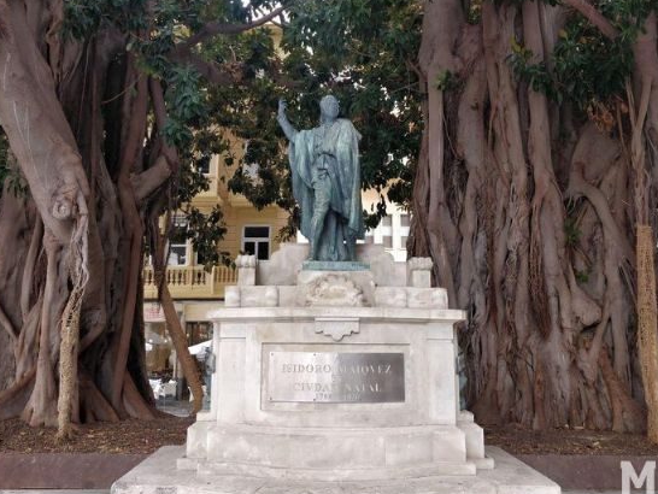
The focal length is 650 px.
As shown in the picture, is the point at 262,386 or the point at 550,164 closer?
the point at 262,386

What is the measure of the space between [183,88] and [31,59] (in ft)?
5.33

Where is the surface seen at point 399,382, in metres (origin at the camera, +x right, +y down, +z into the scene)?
(0.57, 1.10, 5.29)

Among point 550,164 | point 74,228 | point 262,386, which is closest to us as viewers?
point 262,386

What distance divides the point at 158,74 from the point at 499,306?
503cm

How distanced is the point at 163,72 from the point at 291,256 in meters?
3.16

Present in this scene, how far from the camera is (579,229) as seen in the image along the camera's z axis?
8.31 m

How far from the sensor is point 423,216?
8629mm

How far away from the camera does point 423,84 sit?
9240mm

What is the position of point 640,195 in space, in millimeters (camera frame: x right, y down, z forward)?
(3520, -580, 7392)

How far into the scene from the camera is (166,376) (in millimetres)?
18909

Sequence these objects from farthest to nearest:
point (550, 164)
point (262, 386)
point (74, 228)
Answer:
1. point (550, 164)
2. point (74, 228)
3. point (262, 386)

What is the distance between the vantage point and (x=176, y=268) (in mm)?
19329

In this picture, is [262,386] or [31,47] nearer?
[262,386]

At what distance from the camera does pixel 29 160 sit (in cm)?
666

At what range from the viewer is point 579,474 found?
6087 millimetres

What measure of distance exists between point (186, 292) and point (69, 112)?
11678mm

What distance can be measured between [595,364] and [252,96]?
693cm

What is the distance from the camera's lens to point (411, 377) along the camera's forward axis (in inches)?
210

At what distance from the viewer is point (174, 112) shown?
750 cm

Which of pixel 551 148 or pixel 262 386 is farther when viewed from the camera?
pixel 551 148

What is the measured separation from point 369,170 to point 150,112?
12.6 ft

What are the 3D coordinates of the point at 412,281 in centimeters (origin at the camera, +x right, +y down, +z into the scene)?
(74, 31, 578)
